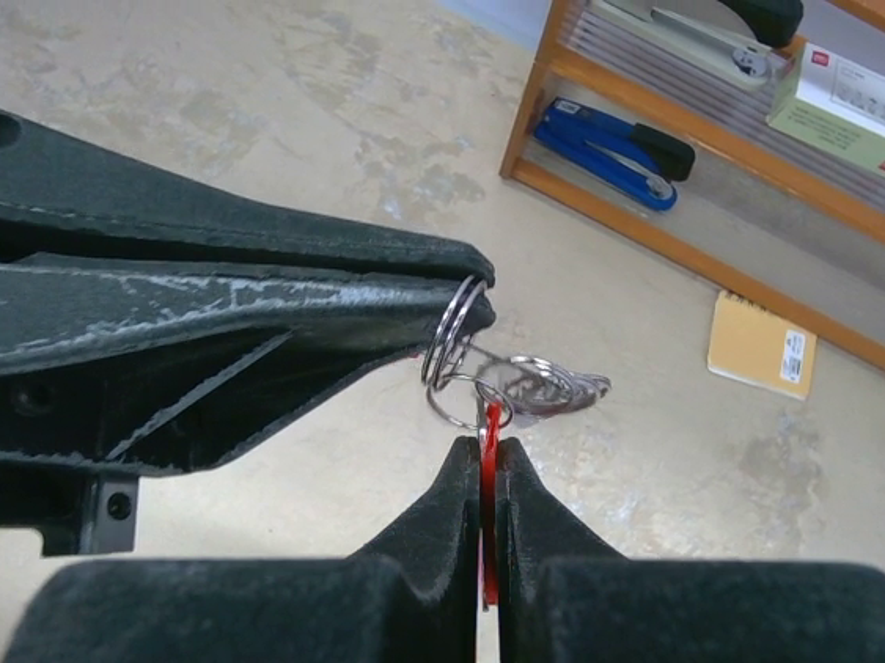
- Sweeping the yellow notepad away from the blue stapler means moving it which way in the image, right or left?
- right
- Going sideways from the right border of the picture to the yellow notepad, would the path cross the blue stapler's horizontal position?
- no
- If you faced the camera, which of your ears, left or right, would be farther from the white box seen at x=852, y=110?
- right
- With a dark bar growing down from the image's top, would the yellow notepad stay uncovered longer than the blue stapler?
- yes
- Which direction, right or left, would a camera pan that heads away from the white box seen at x=852, y=110?
- left
- Taking the top-left corner as the origin, which would have the minimum y pixel coordinate, the yellow notepad or the blue stapler?
- the blue stapler
